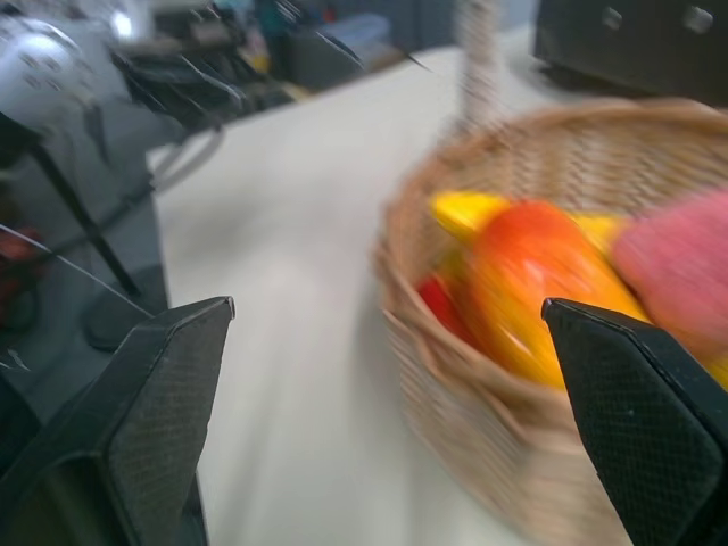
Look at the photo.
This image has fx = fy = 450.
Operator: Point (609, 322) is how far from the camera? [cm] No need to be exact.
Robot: 8
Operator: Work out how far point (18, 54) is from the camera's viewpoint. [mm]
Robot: 236
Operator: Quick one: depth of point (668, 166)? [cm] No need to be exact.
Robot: 24
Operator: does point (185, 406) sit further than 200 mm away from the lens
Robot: nope
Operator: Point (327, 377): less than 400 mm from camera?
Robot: yep
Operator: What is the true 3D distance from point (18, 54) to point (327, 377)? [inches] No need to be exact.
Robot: 10
